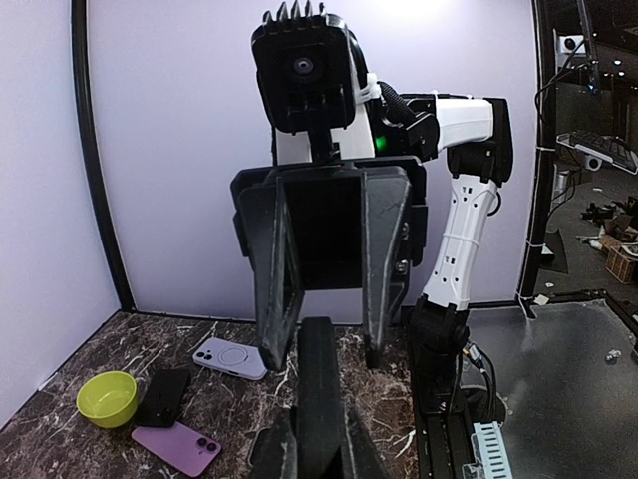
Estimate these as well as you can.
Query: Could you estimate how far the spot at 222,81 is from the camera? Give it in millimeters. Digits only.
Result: 623
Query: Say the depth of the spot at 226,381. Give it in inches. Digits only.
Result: 22.0
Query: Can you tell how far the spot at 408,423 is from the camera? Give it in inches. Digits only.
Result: 17.5
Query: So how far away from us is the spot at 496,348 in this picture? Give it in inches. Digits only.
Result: 22.1
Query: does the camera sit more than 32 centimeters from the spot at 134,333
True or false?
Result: true
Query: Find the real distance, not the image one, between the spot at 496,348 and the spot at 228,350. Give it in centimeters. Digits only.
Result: 51.4
